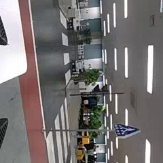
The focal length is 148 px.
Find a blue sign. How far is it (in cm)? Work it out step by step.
Position in the image: (125, 130)
Edges: (115, 131), (139, 131)
Size in the image = 139 - 115 = 24 px
Actual size: about 46.0 cm
Distance from the camera = focal length * actual size / size in the image = 148 * 46.0 / 24 = 283.7 cm
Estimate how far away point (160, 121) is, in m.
3.46
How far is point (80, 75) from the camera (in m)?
9.59
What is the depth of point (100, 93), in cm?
666.1
